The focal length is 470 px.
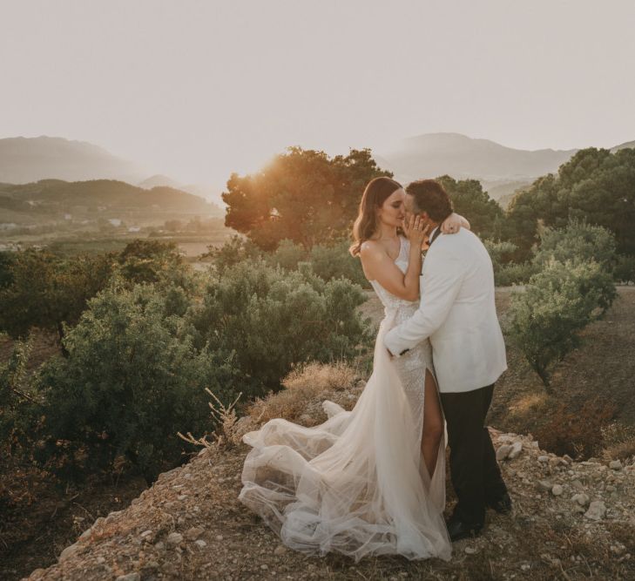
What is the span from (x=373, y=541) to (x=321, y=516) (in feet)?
1.43

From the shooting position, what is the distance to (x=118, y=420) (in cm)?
696

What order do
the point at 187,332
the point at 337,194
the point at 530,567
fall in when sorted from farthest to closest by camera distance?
1. the point at 337,194
2. the point at 187,332
3. the point at 530,567

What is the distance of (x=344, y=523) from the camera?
139 inches

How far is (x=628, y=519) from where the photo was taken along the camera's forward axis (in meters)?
3.82

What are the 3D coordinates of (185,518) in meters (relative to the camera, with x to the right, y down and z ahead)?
(-1.06, 1.83, 3.81)

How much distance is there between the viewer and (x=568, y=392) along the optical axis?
13492 millimetres

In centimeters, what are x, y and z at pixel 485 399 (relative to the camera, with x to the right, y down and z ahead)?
(124, 80, 350)

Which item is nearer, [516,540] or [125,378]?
[516,540]

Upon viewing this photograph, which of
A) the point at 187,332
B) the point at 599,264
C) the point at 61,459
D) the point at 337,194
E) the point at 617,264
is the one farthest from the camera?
the point at 337,194

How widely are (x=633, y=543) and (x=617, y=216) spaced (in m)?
33.1

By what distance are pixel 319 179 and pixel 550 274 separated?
19.6 metres

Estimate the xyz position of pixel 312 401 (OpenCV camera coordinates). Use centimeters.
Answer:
(-7, 154, 654)

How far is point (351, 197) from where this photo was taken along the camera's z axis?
33062 millimetres

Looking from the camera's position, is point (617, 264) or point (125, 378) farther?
point (617, 264)

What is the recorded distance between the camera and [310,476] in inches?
156

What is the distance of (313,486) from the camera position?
3.91 m

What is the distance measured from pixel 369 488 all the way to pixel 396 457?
1.18 feet

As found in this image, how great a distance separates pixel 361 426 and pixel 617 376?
13.0m

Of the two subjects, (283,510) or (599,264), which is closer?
(283,510)

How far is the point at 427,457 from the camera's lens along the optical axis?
3.73m

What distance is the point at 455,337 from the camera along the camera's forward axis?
10.8ft

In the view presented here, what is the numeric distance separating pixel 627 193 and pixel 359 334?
28.2m
